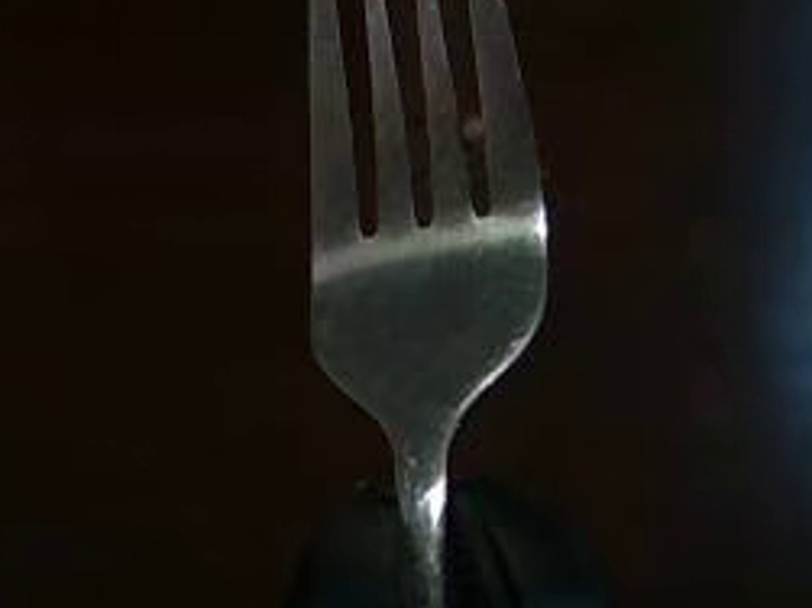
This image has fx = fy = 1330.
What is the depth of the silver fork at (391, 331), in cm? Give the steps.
Physical span ≈ 2.0 cm
Opposite edges: (312, 331), (532, 331)
Span in the image = 532 - 312 = 220 px
Distance from the camera = focal length × physical span / span in the image = 1330 × 2.0 / 220 = 12.1 cm
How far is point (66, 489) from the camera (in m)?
0.251
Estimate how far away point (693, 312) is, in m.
0.271
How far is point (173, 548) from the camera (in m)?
0.235
